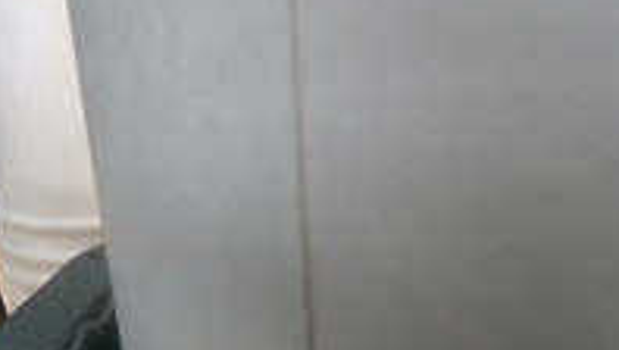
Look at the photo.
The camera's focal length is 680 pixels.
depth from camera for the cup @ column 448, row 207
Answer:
4.6 cm
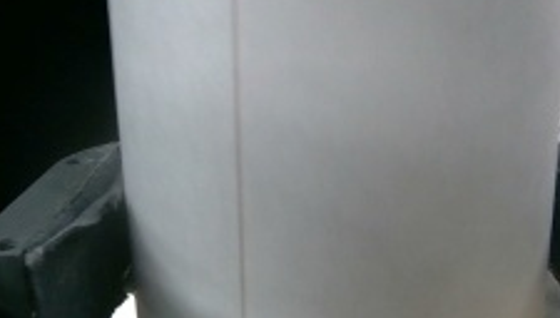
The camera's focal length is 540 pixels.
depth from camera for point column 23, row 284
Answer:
6.6 cm
